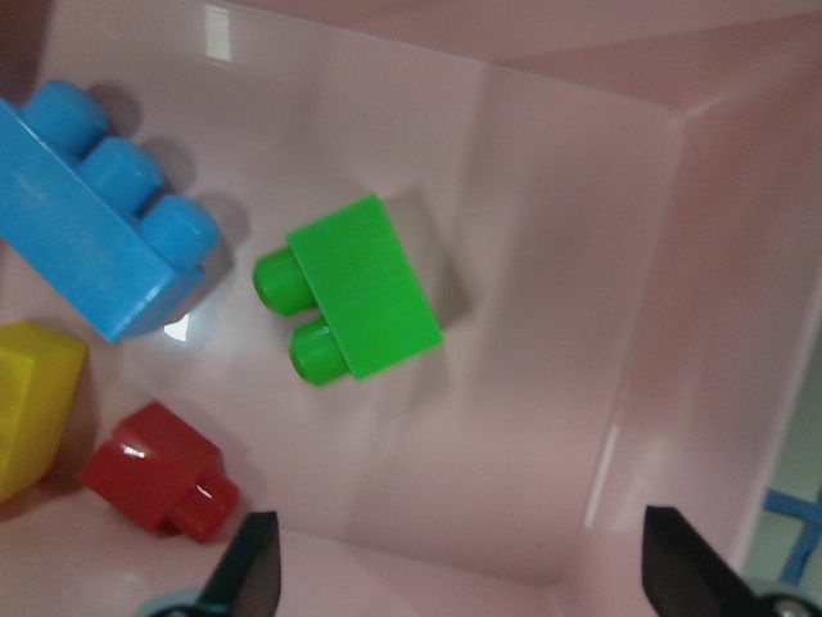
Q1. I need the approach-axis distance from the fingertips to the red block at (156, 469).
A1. 76 mm

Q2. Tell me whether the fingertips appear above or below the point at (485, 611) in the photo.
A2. Above

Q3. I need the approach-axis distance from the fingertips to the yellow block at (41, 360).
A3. 71 mm

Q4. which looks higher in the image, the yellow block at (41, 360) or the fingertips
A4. The yellow block at (41, 360)

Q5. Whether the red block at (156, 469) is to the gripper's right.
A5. No

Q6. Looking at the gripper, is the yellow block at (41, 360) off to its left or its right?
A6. Left

